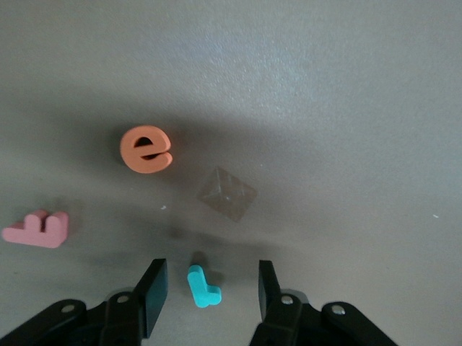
### real length of the pink letter?
About 30mm.

### To pick up the pink letter, how wide is it across?
About 20mm.

